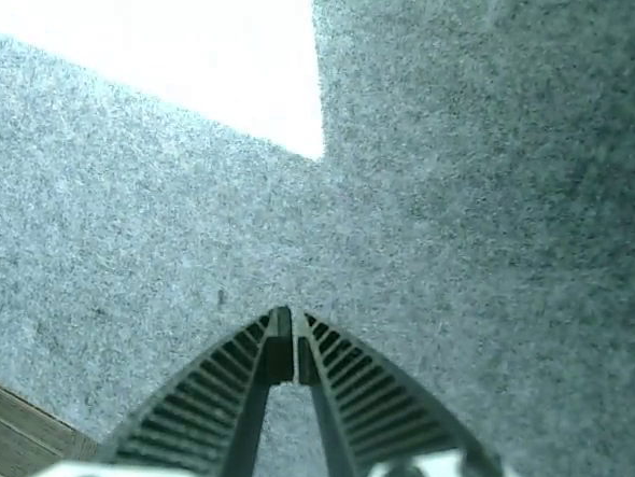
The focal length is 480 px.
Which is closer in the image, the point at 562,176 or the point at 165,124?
the point at 562,176

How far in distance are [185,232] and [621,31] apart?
0.775ft

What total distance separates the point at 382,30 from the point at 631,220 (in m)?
0.15

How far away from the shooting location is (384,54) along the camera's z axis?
0.798ft

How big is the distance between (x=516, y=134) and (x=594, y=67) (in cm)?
4.3

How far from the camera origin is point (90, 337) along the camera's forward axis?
0.30 metres

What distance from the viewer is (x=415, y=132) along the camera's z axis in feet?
0.79

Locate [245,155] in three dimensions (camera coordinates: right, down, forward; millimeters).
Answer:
(-39, -45, 266)

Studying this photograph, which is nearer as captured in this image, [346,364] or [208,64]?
[346,364]

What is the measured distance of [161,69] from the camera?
27.5 cm

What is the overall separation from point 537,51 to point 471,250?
0.10 m

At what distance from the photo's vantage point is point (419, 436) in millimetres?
84

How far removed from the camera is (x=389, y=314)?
25.1cm

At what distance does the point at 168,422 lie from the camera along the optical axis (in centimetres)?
9.0

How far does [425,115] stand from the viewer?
240mm

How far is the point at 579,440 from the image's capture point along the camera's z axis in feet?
0.75

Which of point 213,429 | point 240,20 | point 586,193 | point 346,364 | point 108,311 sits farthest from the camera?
point 108,311

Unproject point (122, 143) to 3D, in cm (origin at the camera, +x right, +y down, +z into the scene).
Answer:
(-11.4, -5.5, 28.5)

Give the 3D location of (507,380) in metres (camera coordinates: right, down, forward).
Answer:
(0.093, 0.069, 0.238)

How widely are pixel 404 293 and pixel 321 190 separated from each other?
0.07m

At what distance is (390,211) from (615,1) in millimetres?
136

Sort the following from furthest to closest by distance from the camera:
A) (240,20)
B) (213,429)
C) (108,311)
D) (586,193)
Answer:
(108,311) > (240,20) > (586,193) > (213,429)

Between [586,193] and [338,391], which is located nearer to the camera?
[338,391]
